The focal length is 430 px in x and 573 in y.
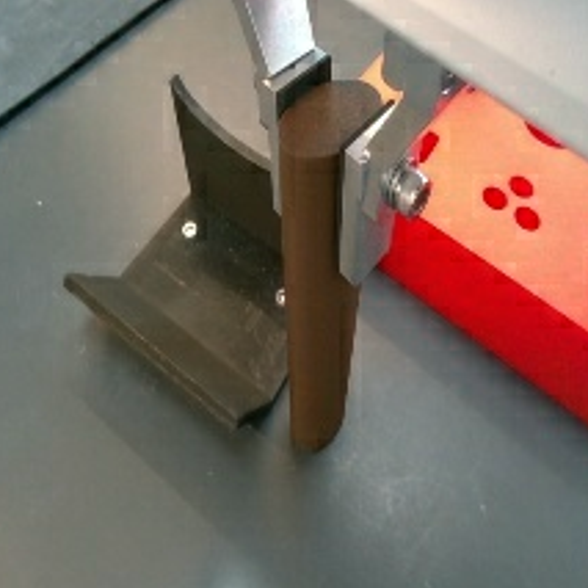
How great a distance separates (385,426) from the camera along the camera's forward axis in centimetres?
24.0

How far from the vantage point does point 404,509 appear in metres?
0.219

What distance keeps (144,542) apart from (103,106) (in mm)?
274

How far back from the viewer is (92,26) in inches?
15.57

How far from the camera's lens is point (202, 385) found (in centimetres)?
21.4

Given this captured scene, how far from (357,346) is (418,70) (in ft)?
0.585

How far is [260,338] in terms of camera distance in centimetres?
25.8

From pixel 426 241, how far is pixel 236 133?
176 millimetres

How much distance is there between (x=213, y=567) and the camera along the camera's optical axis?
0.208 meters

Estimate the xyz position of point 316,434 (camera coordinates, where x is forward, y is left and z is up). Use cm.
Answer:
(21.8, -1.1, -5.4)

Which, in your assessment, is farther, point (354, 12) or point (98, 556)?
point (354, 12)

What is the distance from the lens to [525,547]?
21.0 cm

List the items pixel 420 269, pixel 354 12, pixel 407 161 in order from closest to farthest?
pixel 407 161 → pixel 420 269 → pixel 354 12

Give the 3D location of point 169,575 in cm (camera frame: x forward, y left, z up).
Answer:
(20.6, 6.0, -10.2)

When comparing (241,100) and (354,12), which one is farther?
(354,12)

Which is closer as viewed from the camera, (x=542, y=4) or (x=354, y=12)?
(x=542, y=4)

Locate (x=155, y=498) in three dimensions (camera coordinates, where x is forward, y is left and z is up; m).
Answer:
(0.223, 0.071, -0.079)

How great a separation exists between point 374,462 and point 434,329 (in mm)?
78

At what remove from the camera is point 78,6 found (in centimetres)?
39.0

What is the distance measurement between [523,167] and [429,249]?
0.247ft

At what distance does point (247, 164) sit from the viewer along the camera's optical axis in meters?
0.258

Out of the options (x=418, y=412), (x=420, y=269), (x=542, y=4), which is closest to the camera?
(x=542, y=4)

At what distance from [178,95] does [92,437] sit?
0.509 feet
